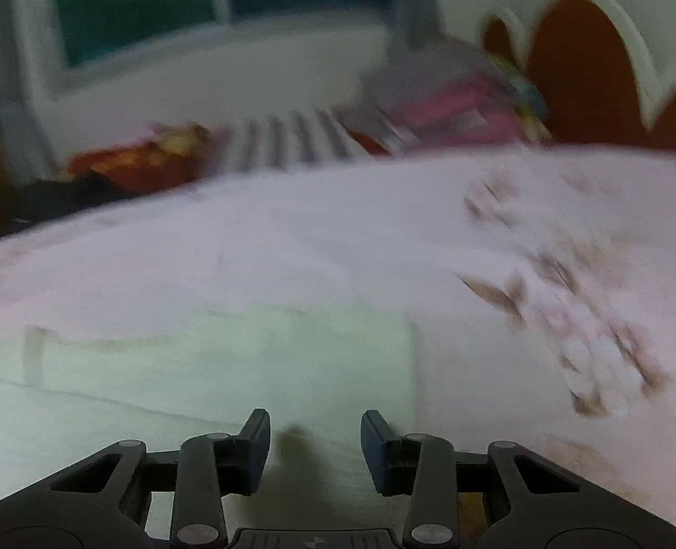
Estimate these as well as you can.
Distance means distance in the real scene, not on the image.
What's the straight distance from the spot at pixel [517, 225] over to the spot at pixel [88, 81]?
75.1 in.
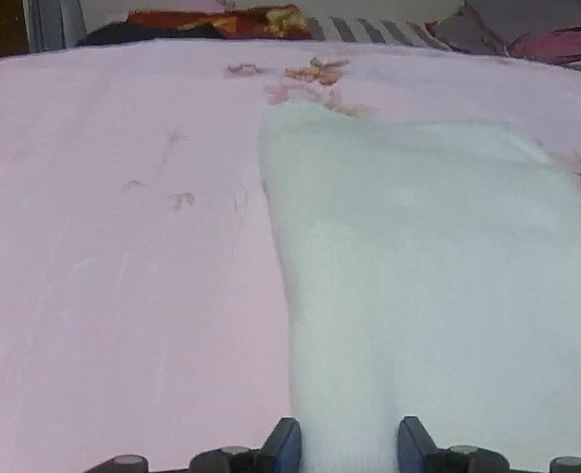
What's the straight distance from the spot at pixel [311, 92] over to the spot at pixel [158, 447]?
12.9 in.
